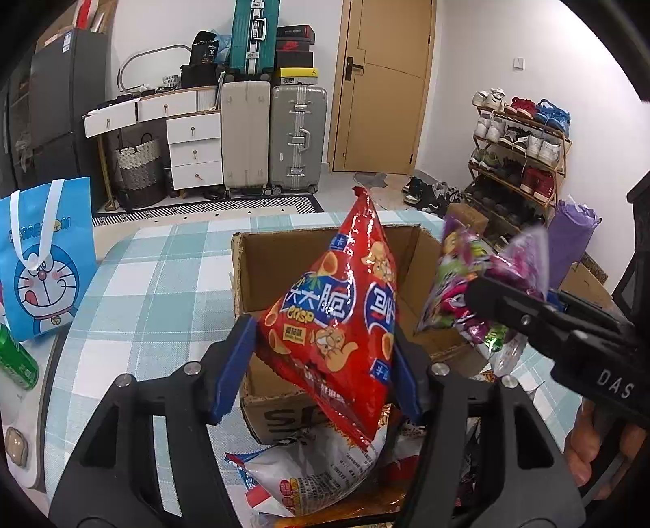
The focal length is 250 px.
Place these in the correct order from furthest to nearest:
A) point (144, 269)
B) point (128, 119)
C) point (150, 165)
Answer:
point (150, 165) > point (128, 119) > point (144, 269)

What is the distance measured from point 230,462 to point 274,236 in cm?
21.6

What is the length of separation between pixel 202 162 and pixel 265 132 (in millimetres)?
495

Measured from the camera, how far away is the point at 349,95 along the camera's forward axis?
224.3cm

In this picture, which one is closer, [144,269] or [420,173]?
[144,269]

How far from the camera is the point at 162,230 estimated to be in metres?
0.435

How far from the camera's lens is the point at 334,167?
8.901ft

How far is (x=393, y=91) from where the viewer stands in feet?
7.606

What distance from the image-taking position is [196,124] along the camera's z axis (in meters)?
1.380

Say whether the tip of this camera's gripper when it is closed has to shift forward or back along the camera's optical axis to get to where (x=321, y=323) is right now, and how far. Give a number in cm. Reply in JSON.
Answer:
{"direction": "back", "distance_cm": 5.5}

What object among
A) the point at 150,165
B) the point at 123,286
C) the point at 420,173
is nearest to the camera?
the point at 123,286

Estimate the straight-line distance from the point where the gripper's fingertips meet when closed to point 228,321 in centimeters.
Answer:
19.7

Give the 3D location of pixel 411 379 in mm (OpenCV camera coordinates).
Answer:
(27, 35, 61)

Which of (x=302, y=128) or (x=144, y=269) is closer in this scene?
(x=144, y=269)

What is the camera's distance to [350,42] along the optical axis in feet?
6.059

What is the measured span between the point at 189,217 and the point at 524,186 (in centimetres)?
221.8

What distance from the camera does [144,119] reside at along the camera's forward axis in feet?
4.002

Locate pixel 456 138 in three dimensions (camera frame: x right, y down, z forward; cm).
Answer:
(150.7, -127.5, 221.7)

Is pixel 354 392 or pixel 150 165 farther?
pixel 150 165

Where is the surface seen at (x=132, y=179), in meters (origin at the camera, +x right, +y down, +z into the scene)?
(-1.380, -0.568, 1.426)

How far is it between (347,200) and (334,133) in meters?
0.974

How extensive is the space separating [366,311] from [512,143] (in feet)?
6.081

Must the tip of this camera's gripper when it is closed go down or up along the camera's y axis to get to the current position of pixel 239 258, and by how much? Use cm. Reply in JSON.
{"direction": "up", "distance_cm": 3.3}

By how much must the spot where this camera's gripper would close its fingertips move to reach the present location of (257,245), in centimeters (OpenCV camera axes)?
(-5.9, -4.5, 11.2)

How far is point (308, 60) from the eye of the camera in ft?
4.840

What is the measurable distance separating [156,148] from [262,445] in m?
1.997

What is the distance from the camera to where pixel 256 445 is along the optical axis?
17.2cm
